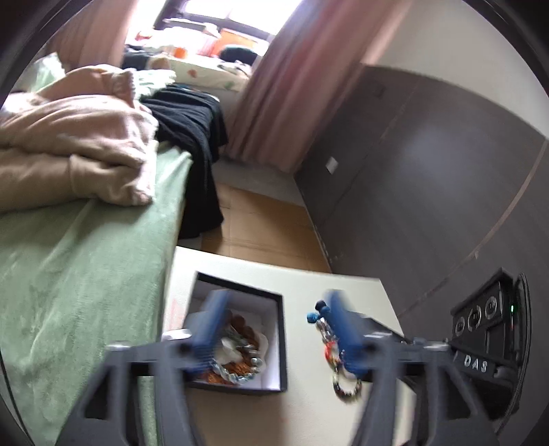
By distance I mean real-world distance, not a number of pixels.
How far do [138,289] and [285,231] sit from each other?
1011 mm

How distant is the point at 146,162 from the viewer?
34.4cm

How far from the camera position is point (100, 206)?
9.73 inches

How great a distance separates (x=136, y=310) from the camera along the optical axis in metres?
0.196

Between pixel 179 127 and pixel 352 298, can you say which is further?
pixel 179 127

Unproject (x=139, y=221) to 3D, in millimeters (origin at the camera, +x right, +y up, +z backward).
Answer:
(-216, 27, -284)

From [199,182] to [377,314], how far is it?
607mm

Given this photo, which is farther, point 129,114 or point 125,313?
point 129,114

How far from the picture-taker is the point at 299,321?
29.0 cm

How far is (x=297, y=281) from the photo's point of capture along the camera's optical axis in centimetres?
34.4

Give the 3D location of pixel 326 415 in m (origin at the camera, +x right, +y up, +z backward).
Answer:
(0.064, -0.227, -0.194)

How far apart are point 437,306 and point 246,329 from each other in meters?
0.685

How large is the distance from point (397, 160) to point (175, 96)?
108.1 centimetres

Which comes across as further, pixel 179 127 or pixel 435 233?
pixel 435 233

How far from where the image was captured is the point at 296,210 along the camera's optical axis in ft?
4.619

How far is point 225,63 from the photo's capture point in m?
1.100

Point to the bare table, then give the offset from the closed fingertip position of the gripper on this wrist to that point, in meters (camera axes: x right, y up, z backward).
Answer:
(308, 412), offset (0.040, -0.179, -0.062)

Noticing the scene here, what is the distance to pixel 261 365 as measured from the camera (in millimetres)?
202
